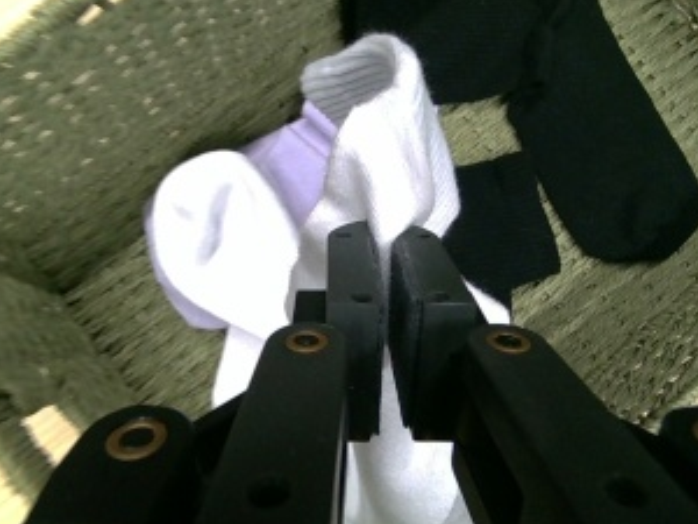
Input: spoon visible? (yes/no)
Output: no
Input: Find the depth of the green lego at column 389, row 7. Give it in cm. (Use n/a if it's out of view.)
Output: n/a
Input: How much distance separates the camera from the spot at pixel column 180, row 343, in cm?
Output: about 26.4 centimetres
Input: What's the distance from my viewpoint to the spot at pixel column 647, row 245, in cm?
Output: about 27.9 centimetres
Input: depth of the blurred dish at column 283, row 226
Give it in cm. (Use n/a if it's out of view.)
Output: n/a
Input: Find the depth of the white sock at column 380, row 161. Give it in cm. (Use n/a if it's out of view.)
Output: about 11.7 centimetres
